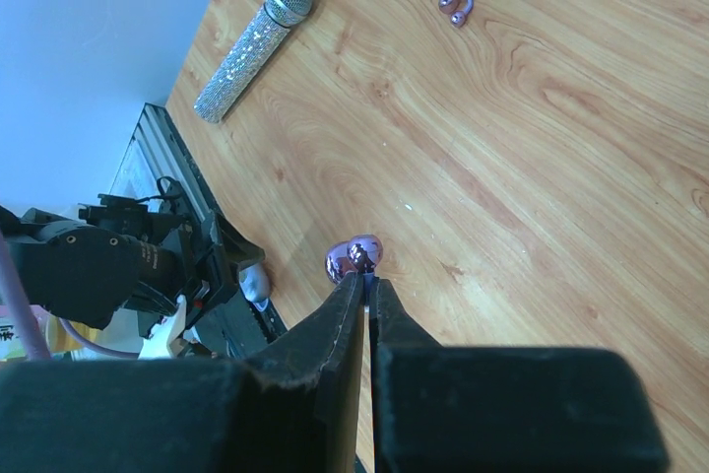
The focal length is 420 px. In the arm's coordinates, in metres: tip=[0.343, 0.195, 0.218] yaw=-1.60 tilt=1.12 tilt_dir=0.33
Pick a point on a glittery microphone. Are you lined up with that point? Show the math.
Glittery microphone: pixel (274, 19)
Spot straight below the gripper: (543, 284)
Error right in the image ~ -0.272 m
Error up in the image ~ 0.304 m
Image right, in the arm's axes = (cos(yaw), sin(yaw)) = (cos(-1.60), sin(-1.60)) = (-0.029, -1.000)
Image up, in the arm's axes = (-sin(yaw), cos(yaw)) = (1.000, -0.029)
Move = error right * image right + error up * image up = -0.272 * (-0.029, -1.000) + 0.304 * (1.000, -0.029) = (0.312, 0.263) m
Target = tip + move = (0.343, 0.195) + (0.312, 0.263) = (0.655, 0.458) m
Distance to move = sqrt(0.312**2 + 0.263**2) = 0.408 m
Lined up (within 0.02 m)? 0.408 >= 0.02, so no
